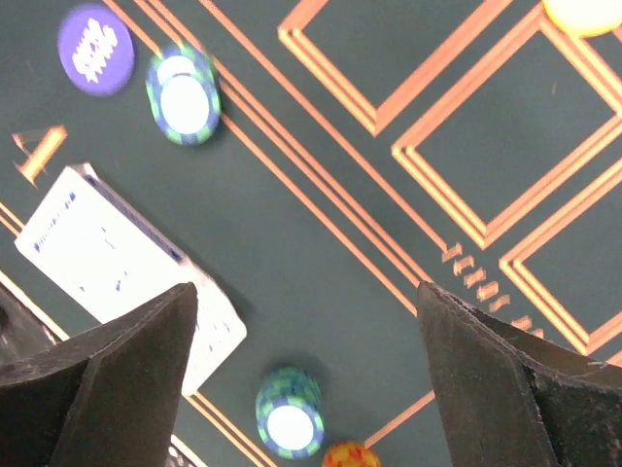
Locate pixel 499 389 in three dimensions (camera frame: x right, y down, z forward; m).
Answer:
(0.039, 0.032, 0.086)

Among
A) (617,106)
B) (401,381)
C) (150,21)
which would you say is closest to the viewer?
(617,106)

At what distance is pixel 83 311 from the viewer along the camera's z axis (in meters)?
0.290

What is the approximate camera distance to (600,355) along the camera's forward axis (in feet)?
0.823

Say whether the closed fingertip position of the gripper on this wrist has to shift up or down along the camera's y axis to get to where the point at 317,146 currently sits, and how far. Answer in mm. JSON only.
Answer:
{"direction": "up", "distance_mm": 79}

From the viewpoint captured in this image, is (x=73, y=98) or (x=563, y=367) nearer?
(x=563, y=367)

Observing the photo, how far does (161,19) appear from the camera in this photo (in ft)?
0.800

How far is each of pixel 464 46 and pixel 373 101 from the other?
0.055m

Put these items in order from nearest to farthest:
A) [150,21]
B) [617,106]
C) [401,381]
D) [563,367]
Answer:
[563,367]
[617,106]
[150,21]
[401,381]

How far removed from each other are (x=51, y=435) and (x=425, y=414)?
0.834 feet

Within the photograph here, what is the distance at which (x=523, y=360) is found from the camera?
8.0 cm

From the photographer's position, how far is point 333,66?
237 millimetres

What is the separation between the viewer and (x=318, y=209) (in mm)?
254

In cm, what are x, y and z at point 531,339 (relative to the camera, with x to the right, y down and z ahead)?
(4.9, 2.4, 9.3)

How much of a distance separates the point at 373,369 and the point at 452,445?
0.160 meters

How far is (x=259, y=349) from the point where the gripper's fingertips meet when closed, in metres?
0.143

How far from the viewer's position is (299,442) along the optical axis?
247 mm

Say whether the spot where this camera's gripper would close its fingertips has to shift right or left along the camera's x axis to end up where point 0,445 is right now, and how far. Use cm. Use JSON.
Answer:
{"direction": "left", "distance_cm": 3.9}

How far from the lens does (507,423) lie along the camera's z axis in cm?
8.2

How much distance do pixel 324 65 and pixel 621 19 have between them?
152 mm

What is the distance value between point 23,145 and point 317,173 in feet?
0.629

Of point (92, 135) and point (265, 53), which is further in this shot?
point (92, 135)

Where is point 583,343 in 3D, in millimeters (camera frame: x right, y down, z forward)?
(164, 66, 251)

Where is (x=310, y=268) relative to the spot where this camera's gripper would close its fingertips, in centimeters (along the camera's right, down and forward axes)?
(0.2, -0.7, 11.5)

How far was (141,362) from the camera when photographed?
0.322ft

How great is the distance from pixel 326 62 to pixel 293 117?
0.114 ft
